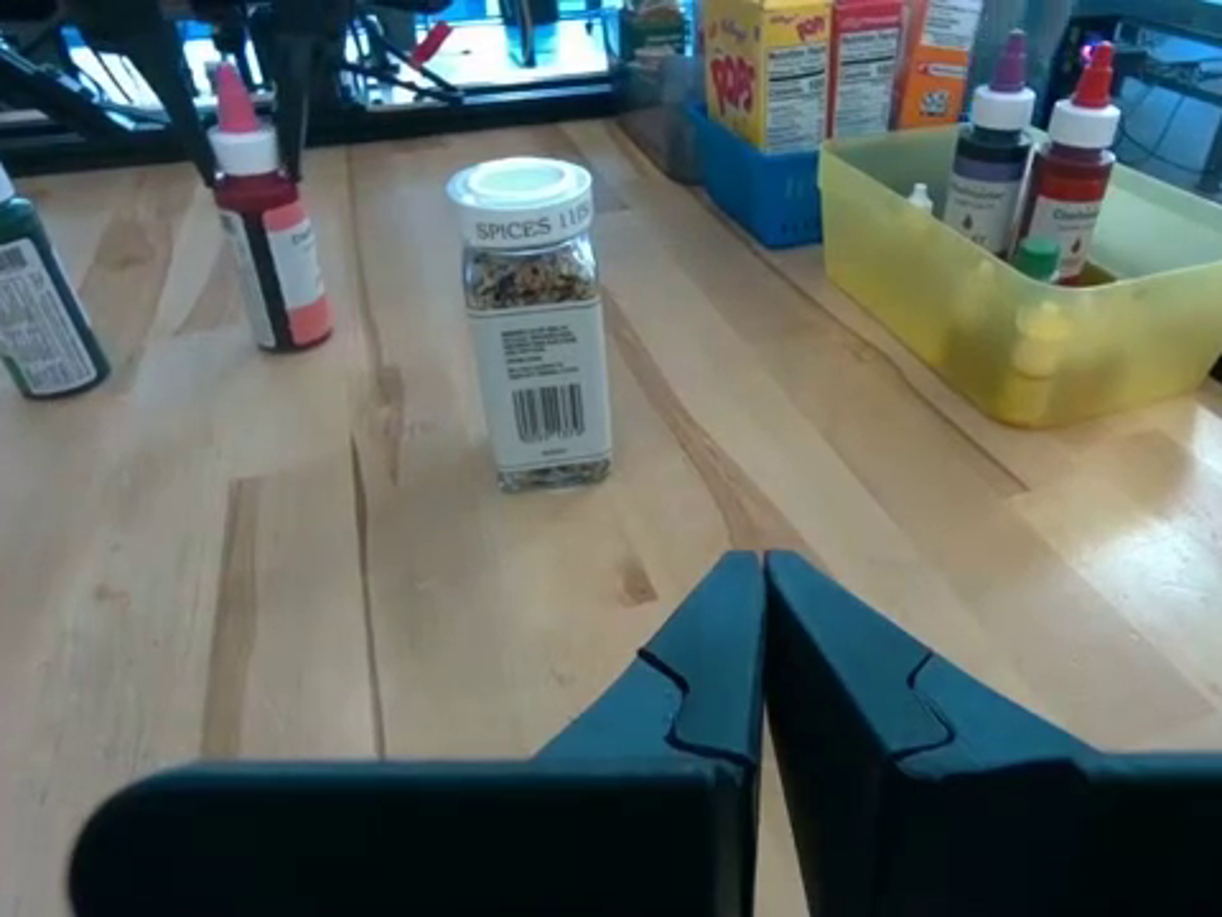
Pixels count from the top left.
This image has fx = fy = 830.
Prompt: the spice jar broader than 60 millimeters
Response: no

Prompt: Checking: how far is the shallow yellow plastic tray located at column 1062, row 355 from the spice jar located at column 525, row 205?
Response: ~201 millimeters

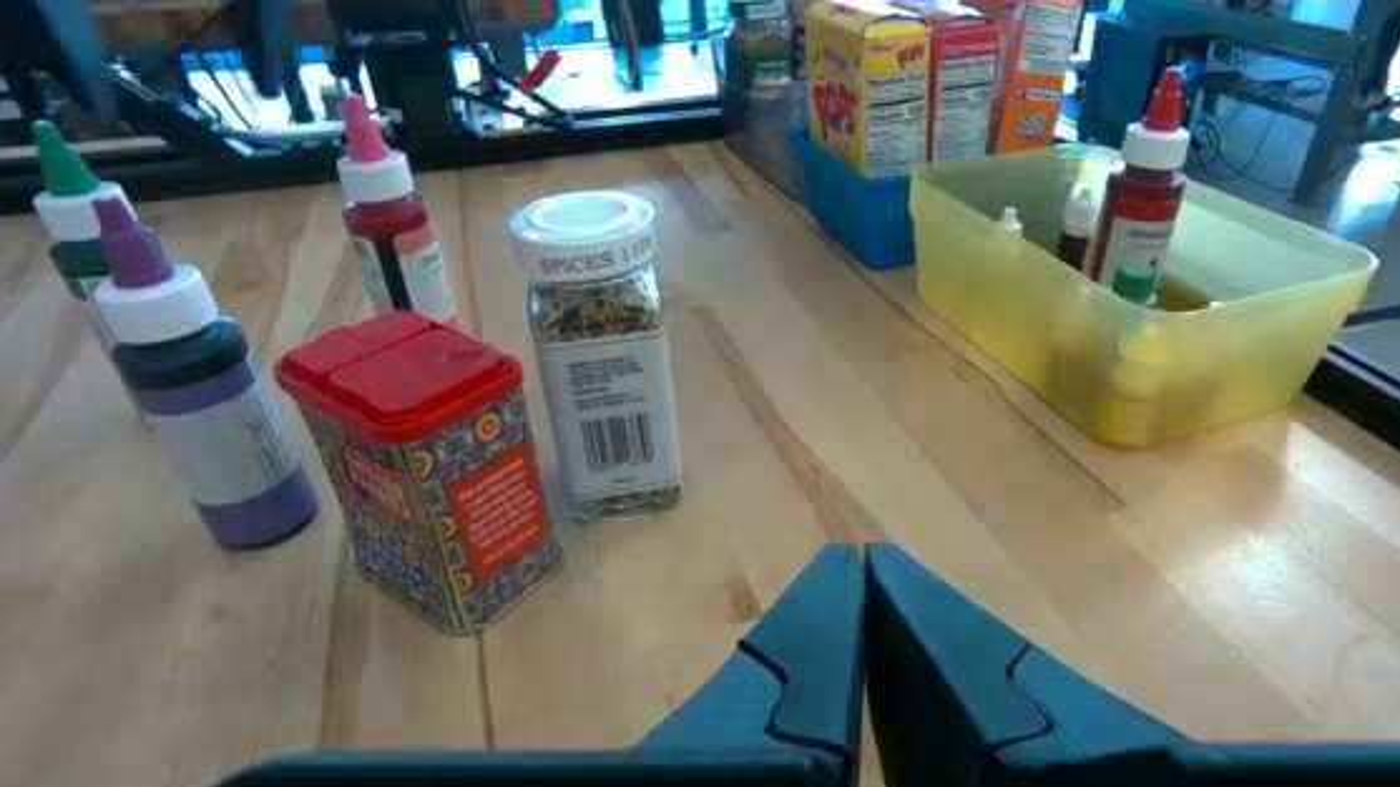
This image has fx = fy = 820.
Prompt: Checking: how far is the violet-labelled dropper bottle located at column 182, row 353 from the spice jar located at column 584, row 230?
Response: ~129 millimeters

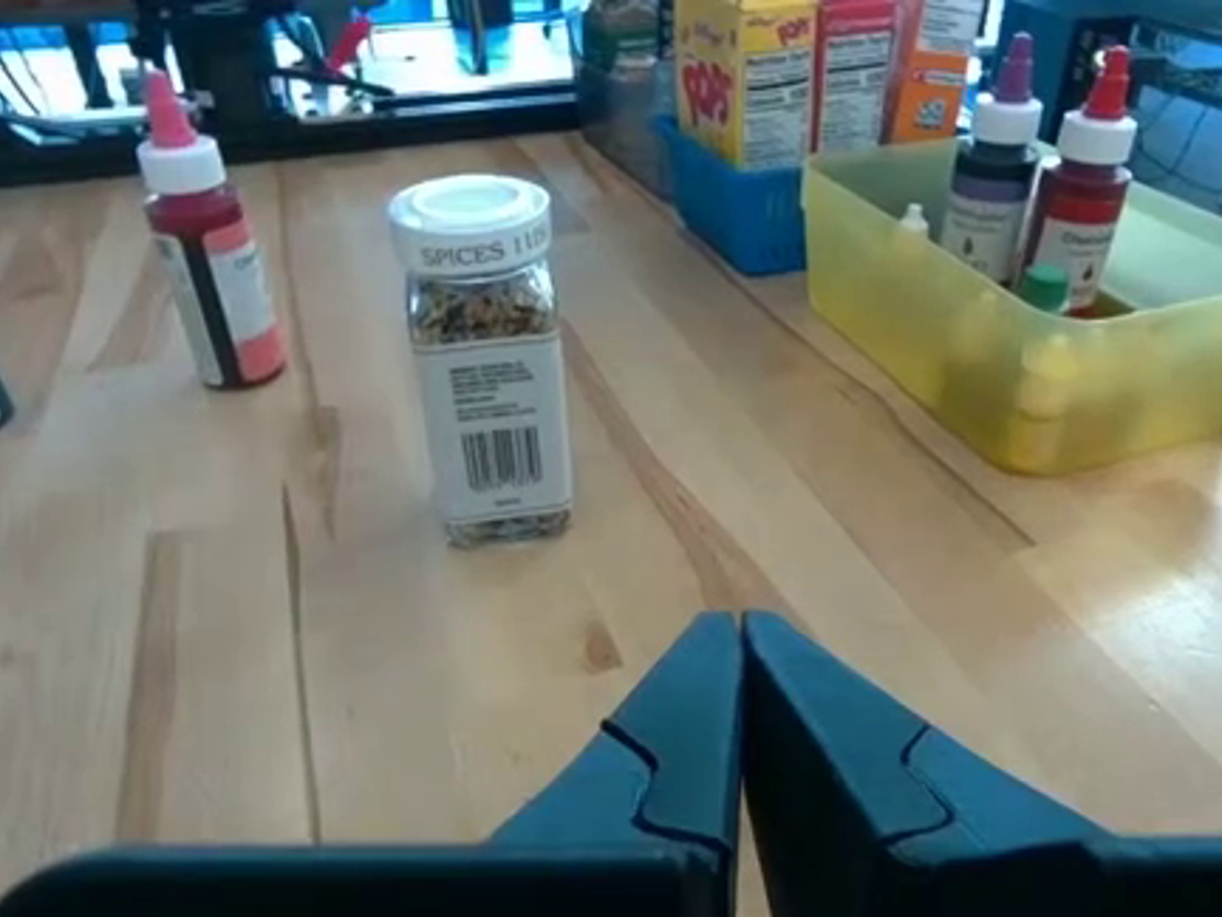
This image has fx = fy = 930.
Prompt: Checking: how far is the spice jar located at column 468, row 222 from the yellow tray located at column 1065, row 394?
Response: ~201 millimeters

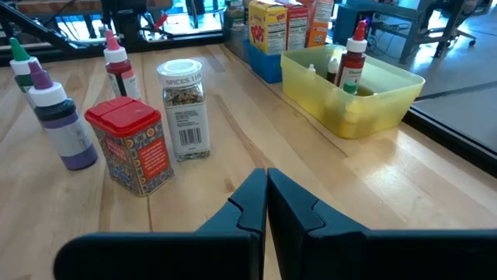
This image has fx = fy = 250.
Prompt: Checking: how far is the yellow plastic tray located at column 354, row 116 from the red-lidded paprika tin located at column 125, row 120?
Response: ~257 millimeters

